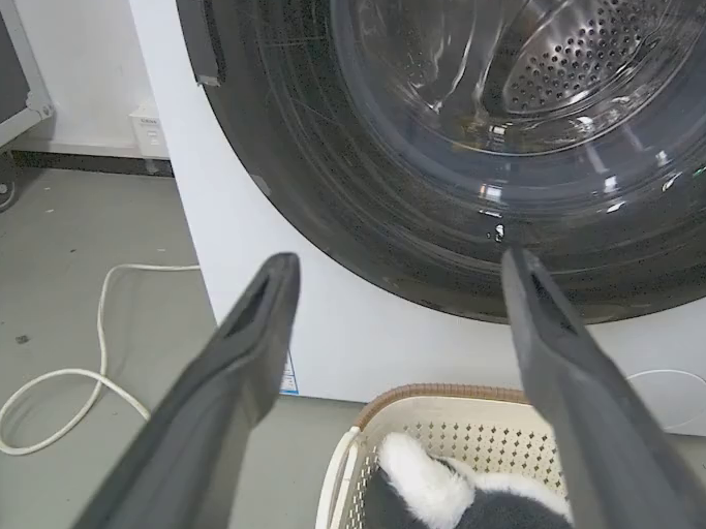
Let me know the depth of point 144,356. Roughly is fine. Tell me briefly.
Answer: Point 144,356 appears at a camera distance of 76 centimeters.
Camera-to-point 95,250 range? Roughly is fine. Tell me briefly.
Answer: From the viewpoint of this photo, point 95,250 is 97 centimeters away.
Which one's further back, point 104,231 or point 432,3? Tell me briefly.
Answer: Comparing point 432,3 and point 104,231, the more distant object is point 104,231.
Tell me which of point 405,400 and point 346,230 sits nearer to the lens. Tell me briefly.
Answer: Comparing point 405,400 and point 346,230, the smaller distance from the camera belongs to point 346,230.
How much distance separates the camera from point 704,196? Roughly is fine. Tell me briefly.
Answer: The range from the camera to point 704,196 is 34 centimeters.
